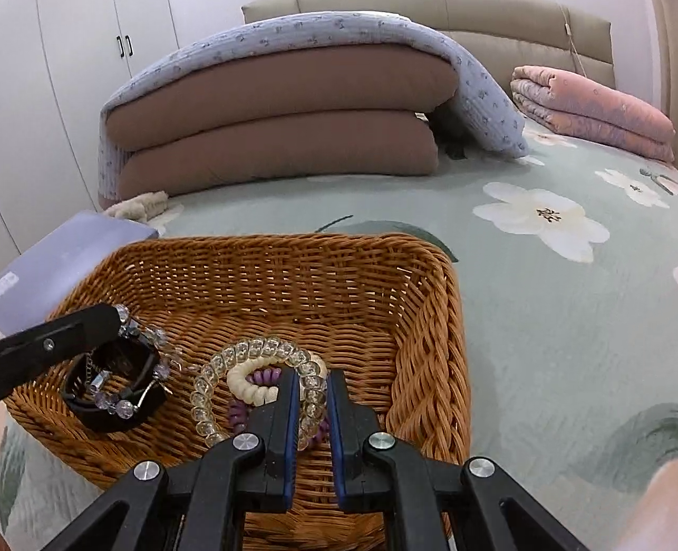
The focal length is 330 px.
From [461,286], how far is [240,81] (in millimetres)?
441

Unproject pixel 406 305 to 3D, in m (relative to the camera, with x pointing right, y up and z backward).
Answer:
(0.044, -0.019, -0.205)

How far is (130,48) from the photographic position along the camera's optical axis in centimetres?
106.0

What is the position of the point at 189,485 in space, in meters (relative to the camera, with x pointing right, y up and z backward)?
(-0.036, -0.051, -0.060)

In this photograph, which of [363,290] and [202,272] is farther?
[202,272]

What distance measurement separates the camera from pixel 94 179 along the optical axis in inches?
40.64

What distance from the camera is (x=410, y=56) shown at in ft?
1.326

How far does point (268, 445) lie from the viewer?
0.244 feet

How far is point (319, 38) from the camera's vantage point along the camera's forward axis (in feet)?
1.312

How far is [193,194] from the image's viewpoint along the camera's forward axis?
0.537 metres

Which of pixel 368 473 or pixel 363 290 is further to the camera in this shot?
pixel 363 290

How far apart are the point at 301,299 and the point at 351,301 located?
0.118 ft

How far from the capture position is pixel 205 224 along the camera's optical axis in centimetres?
41.6

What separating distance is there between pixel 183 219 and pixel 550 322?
1.577 ft

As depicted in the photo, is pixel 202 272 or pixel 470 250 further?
pixel 470 250

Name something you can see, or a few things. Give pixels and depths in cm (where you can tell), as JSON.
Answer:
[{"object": "brown wicker basket", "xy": [425, 325], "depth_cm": 16.5}, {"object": "pink blanket", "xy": [589, 104]}, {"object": "crystal-bead chain bracelet", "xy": [125, 408]}, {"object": "lavender book", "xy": [72, 262], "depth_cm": 32.0}, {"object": "clear bead bracelet", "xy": [235, 362]}, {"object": "cream bead bracelet", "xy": [246, 386]}]

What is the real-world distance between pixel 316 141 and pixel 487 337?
385mm

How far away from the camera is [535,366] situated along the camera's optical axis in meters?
0.187
